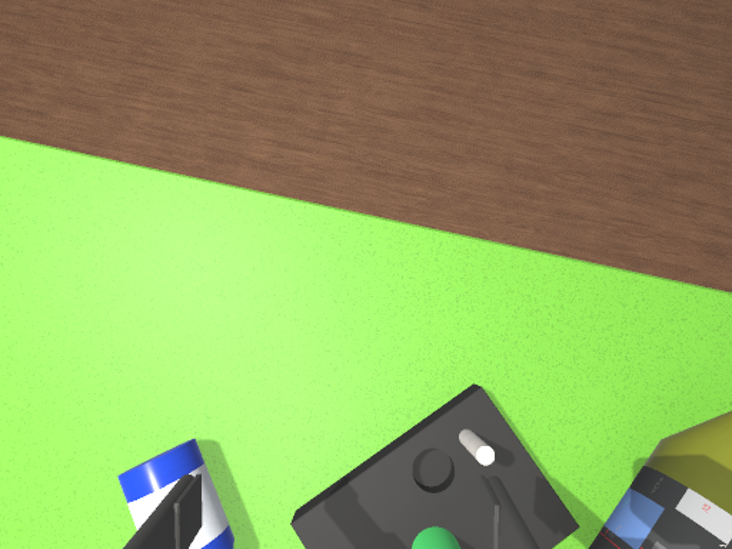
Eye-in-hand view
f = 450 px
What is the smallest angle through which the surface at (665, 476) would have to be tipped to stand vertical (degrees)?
14°.
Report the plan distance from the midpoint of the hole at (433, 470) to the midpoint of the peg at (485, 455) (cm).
3 cm.
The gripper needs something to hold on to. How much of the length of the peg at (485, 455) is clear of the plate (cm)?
4 cm.
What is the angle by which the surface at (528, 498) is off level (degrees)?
0°.
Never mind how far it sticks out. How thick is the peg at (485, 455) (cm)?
1 cm.
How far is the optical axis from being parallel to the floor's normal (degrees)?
8°.
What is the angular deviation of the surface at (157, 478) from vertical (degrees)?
73°.
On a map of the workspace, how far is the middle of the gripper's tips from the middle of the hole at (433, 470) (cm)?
5 cm.
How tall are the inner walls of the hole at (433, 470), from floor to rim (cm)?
1 cm.
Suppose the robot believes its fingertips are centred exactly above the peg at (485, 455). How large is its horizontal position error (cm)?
7 cm.
